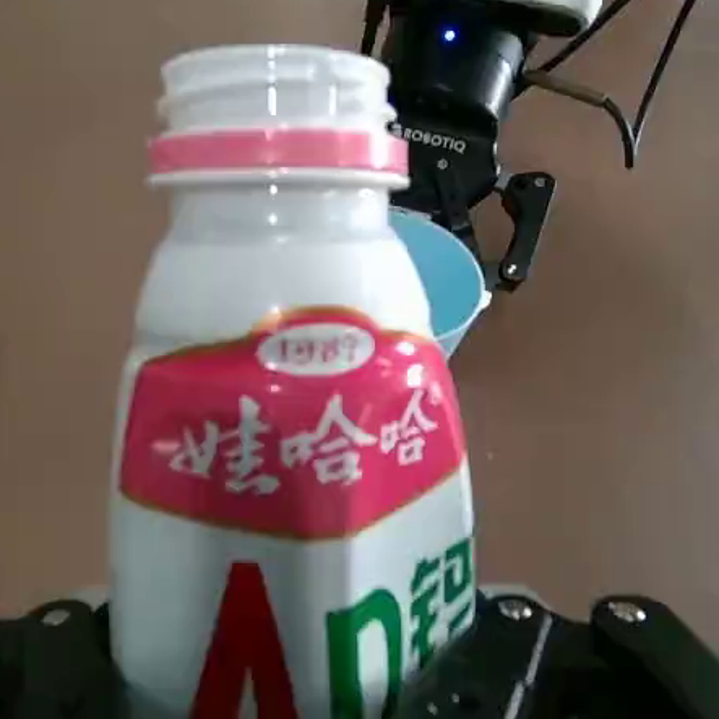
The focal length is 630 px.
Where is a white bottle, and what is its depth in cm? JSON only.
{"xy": [292, 560], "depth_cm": 7.6}
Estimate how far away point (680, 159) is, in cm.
51.4
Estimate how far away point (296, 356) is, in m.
0.076
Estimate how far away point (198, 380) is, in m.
0.076
